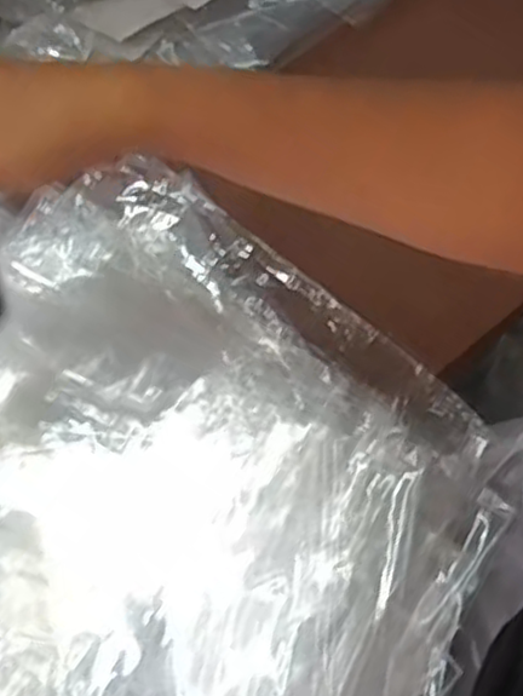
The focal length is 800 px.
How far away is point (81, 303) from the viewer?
528mm

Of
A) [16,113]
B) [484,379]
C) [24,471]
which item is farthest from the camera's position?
[484,379]

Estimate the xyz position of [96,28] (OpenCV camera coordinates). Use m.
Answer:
(-0.122, -0.240, 0.603)

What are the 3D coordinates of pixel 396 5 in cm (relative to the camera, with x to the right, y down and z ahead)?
(10.9, -27.6, 61.8)

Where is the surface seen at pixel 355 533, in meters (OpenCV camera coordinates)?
(0.055, 0.104, 0.463)

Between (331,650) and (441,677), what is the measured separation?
69 mm

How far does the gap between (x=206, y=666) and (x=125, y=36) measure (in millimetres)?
437

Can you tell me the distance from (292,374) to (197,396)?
61 millimetres

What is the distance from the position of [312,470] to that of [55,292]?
0.198m

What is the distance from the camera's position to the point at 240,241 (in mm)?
561

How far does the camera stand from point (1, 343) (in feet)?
1.729

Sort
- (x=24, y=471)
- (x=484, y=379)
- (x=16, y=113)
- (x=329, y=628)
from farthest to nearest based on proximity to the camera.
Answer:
(x=484, y=379), (x=24, y=471), (x=329, y=628), (x=16, y=113)

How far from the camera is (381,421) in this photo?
49.6cm

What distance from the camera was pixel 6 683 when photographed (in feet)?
1.513

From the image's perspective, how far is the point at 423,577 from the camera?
48.6 cm

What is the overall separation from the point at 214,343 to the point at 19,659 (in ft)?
0.674

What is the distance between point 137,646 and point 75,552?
67 millimetres

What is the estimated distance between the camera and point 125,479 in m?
0.510

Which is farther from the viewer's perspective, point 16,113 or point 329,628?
point 329,628

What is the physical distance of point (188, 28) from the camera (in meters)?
0.607

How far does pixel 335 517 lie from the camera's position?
1.529 feet

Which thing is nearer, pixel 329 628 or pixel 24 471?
pixel 329 628

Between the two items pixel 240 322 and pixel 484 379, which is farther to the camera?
pixel 484 379
